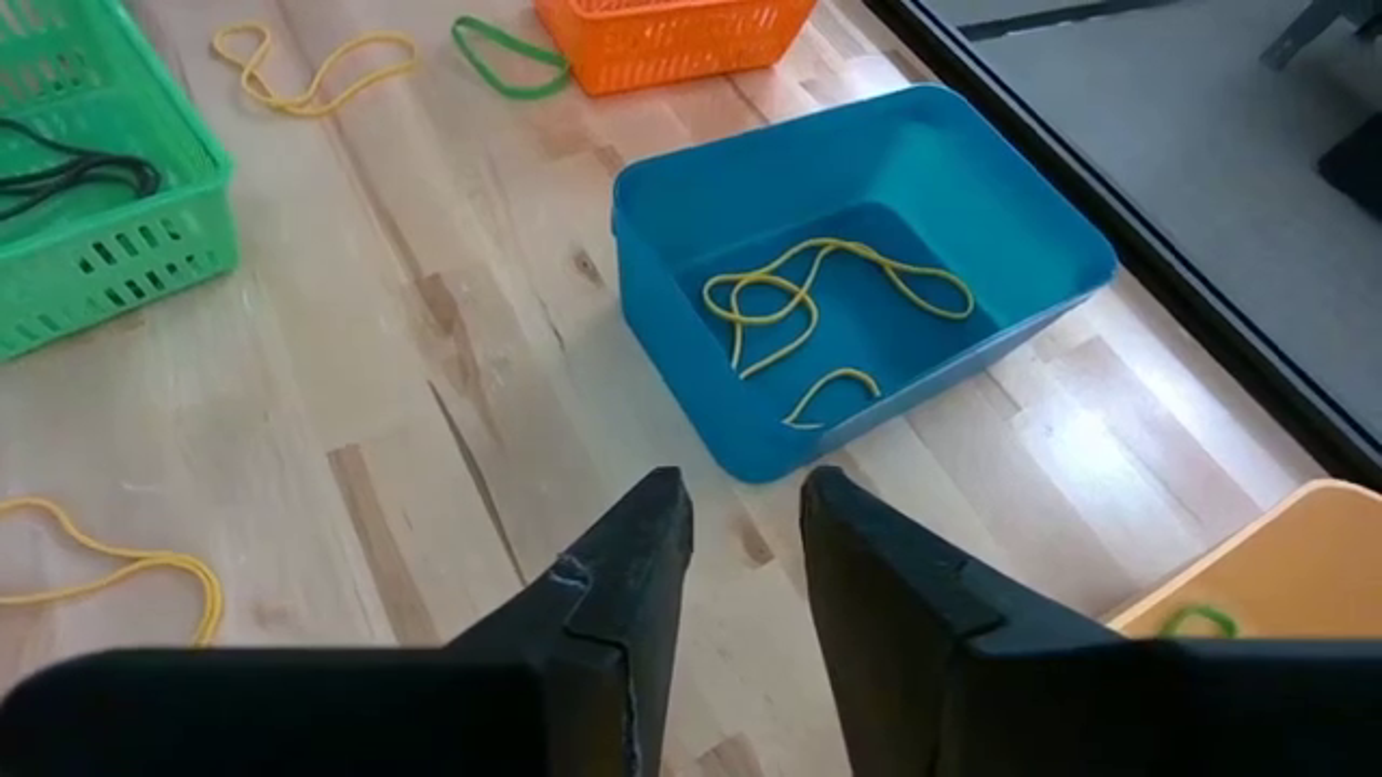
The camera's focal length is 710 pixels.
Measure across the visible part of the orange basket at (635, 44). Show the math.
Real size: about 13.0 cm
Edge pixels: (560, 47), (787, 47)
Size in pixels = 787 - 560 = 227 px
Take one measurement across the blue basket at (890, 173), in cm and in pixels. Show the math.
Real size: about 18.8 cm
Edge pixels: (648, 351), (1019, 157)
Size in pixels = sqrt((1019 - 648)^2 + (351 - 157)^2) = 419 px
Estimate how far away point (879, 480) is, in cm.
29.3
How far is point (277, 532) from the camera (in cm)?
24.1
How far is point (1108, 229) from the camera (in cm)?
39.0
